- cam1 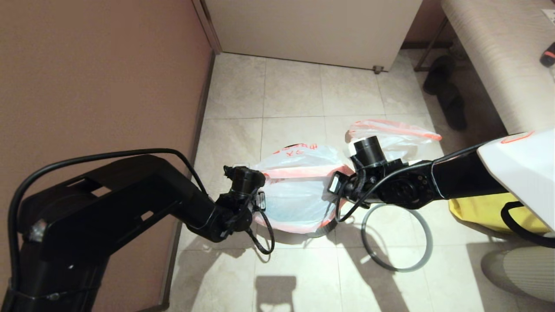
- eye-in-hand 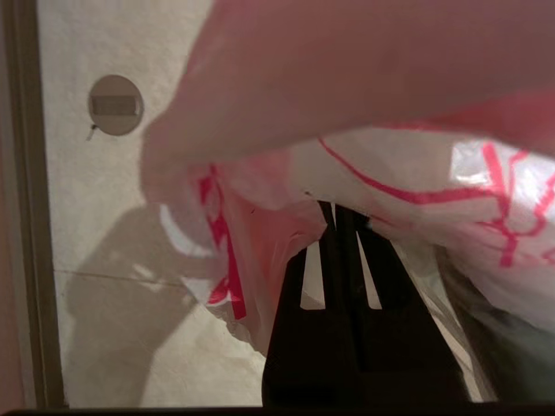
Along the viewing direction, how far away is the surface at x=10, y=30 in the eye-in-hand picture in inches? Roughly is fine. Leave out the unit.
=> 14
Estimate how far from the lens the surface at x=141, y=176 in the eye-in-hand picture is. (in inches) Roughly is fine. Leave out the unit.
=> 16
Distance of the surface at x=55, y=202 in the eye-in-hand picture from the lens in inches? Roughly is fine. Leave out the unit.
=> 17
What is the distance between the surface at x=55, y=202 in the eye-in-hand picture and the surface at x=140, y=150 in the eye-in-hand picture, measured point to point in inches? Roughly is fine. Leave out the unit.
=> 5
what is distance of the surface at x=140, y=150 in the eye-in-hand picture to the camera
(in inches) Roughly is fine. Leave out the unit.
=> 16
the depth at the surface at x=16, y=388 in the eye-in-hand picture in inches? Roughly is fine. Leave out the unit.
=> 16
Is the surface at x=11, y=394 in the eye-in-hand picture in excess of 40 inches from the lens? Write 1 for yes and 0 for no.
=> 0
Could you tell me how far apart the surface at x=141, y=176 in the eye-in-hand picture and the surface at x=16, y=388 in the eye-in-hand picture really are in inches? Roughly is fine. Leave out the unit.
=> 10
